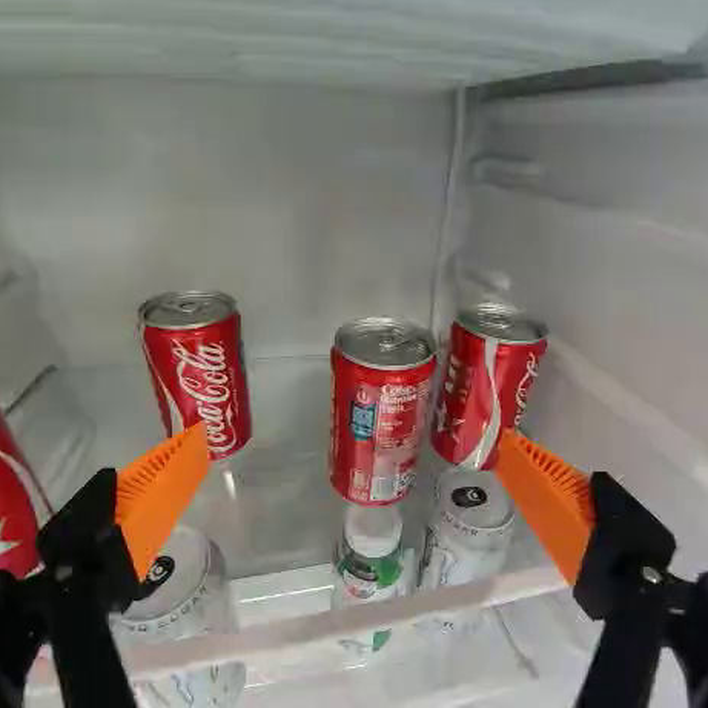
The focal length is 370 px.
Question: After a horizontal flip of the picture, would the partly visible can at (183, 601) sit further to the right or left than the large can at (381, 355)?
Answer: Right

Question: If you widened the canvas to add room next to the partly visible can at (183, 601) on the side away from the large can at (381, 355), which edge would you extend, left or right?
Answer: Left

